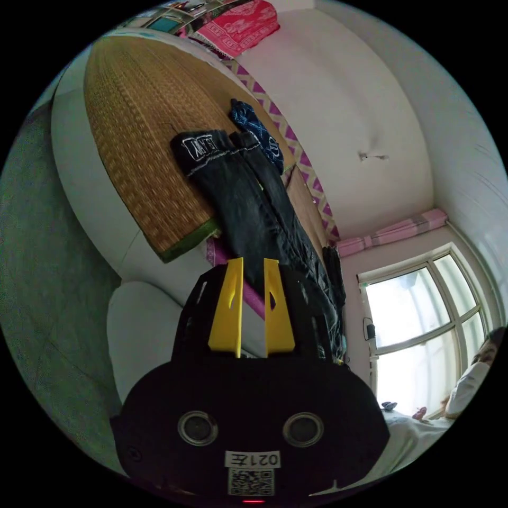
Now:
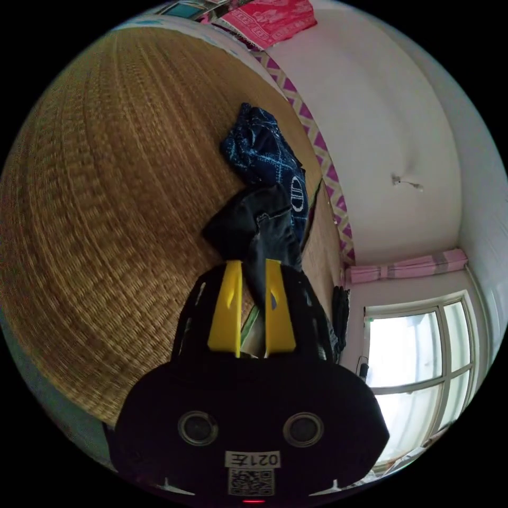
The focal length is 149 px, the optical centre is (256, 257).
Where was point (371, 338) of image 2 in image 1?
[369, 301]
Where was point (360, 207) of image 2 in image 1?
[334, 186]
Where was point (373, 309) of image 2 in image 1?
[366, 275]
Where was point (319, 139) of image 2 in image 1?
[289, 132]
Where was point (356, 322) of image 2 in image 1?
[352, 289]
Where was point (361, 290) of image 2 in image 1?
[350, 261]
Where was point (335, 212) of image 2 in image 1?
[313, 194]
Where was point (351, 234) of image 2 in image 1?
[331, 212]
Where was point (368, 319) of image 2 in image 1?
[362, 285]
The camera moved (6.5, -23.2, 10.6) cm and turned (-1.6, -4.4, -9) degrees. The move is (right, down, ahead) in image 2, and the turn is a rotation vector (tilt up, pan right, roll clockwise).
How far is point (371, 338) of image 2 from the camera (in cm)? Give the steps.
Same point in image 1: (369, 301)
Lens distortion: too large to triangulate
Estimated depth ≈ 138.2 cm
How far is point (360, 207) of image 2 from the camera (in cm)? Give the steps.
Same point in image 1: (334, 186)
Lens distortion: too large to triangulate
Estimated depth ≈ 167.8 cm
